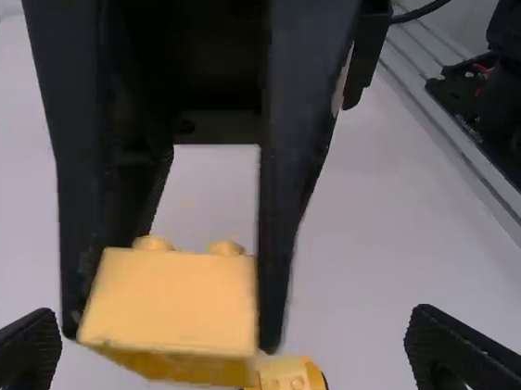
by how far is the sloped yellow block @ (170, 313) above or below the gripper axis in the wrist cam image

Nudge it 25mm up.

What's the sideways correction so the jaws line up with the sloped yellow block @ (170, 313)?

Probably 12mm to the left.

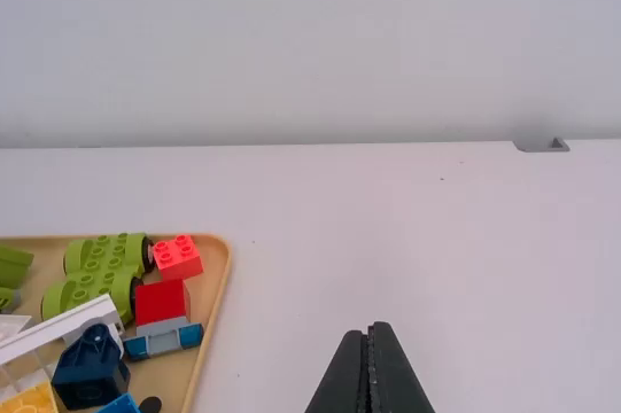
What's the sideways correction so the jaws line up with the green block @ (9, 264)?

Probably 272mm to the left.

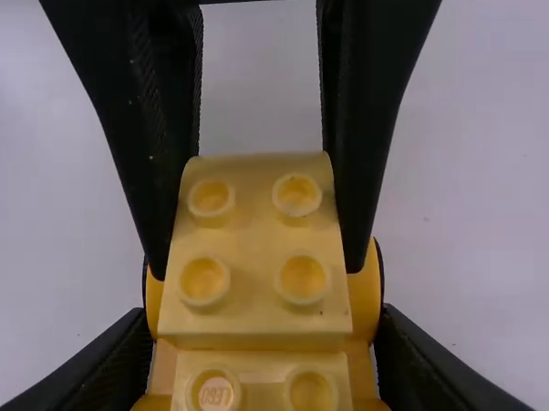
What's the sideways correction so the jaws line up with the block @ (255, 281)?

Probably 1mm to the left.

